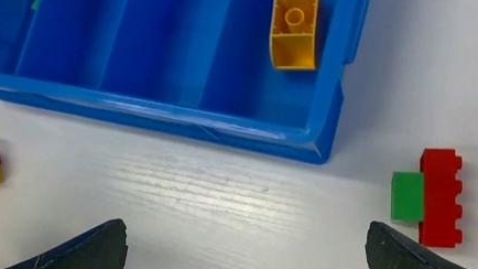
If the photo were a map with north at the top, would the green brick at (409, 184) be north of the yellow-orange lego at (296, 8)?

no

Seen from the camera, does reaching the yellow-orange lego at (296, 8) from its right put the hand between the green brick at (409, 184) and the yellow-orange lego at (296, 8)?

yes

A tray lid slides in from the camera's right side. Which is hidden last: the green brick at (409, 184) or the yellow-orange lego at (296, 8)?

the yellow-orange lego

